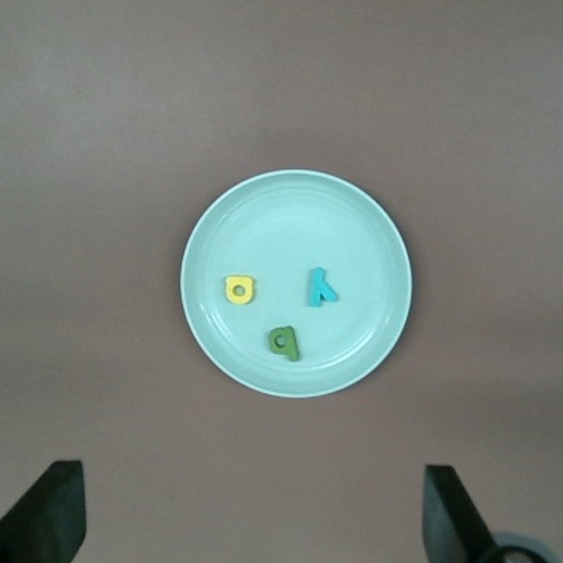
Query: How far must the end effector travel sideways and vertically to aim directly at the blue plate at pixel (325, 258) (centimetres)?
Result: right 3.9 centimeters, up 2.7 centimeters
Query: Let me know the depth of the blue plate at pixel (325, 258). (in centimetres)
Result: 50.8 centimeters
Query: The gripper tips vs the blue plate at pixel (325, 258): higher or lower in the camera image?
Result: lower
